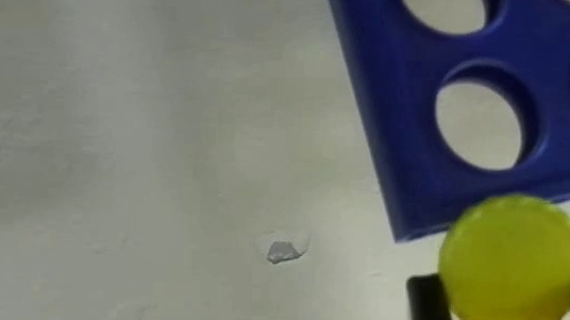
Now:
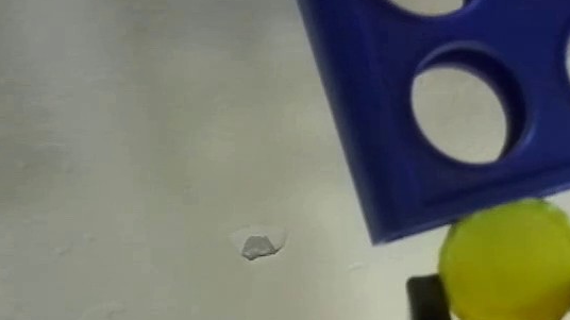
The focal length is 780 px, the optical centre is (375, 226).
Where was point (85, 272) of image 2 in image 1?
[119, 269]
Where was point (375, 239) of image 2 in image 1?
[398, 237]
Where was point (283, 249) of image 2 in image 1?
[306, 254]
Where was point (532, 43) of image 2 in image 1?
[547, 61]
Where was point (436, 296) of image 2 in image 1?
on the gripper
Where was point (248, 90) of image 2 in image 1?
[278, 103]
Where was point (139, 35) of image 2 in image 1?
[179, 48]
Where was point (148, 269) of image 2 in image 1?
[178, 268]
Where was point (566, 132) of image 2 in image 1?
out of view
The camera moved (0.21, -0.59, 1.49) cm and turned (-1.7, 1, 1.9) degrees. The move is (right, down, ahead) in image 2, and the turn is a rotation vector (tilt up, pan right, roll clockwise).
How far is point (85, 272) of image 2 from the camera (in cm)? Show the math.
Same point in image 1: (119, 269)
Lens distortion: small
With the camera's turn undone = (119, 269) rotated by (1.7, -1, -1.9) degrees = (105, 255)
Shift in x = 105 - 85 = 20 px
Pixels from centre = 105 - 375 = -270 px
Depth = (focal length * move right - pixels from centre * move ahead) / shift = (780 * 0.21 - (-270) * 1.49) / 20 = (163.8 - (-402.3)) / 20 = 566.1 / 20 = 28.3 cm
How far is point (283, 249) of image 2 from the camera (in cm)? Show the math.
Same point in image 1: (306, 254)
Lens distortion: small
With the camera's turn undone = (306, 254) rotated by (1.7, -1, -1.9) degrees = (293, 233)
Shift in y = 233 - 249 = -16 px
Pixels from centre = 233 - 226 = 7 px
Depth = (focal length * move down - pixels from centre * move ahead) / shift = (780 * (-0.59) - 7 * 1.49) / (-16) = (-460.2 - 10.43) / (-16) = -470.63 / (-16) = 29.4 cm
